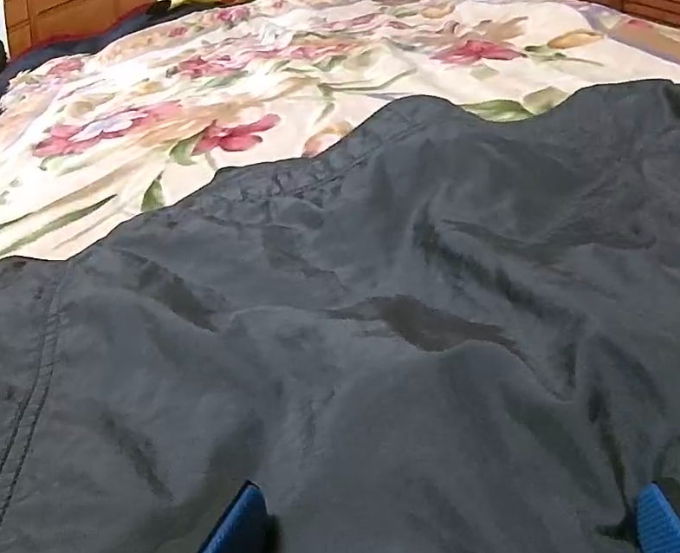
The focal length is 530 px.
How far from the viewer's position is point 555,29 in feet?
2.392

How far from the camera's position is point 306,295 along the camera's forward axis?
0.192 metres

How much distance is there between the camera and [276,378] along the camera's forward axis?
0.496 ft

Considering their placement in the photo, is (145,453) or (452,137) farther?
(452,137)

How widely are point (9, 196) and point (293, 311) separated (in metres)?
0.461

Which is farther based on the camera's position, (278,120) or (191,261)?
(278,120)

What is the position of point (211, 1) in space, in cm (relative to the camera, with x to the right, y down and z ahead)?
(-40.8, -80.8, 140.5)

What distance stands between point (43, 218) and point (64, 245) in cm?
7.3

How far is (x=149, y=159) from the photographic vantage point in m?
0.487

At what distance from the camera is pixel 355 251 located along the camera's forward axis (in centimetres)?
21.4

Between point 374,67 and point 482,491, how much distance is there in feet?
2.103

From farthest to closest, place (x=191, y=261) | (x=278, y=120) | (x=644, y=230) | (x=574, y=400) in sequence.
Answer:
(x=278, y=120) > (x=191, y=261) > (x=644, y=230) > (x=574, y=400)

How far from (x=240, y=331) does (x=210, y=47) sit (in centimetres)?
105.9

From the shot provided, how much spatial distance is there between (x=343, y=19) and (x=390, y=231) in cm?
106.9

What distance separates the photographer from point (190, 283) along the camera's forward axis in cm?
20.7

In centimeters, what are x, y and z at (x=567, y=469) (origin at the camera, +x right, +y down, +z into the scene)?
(4.9, 4.1, 10.3)

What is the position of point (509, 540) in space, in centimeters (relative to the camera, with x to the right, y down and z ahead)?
(3.2, 5.1, 9.2)

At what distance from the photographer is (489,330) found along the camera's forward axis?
0.151 meters

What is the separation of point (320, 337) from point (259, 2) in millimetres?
1505

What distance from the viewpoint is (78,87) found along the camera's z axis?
1.037 meters

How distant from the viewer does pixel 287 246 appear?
0.736ft

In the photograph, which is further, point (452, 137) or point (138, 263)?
point (452, 137)

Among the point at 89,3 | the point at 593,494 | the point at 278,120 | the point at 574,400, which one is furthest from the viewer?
the point at 89,3
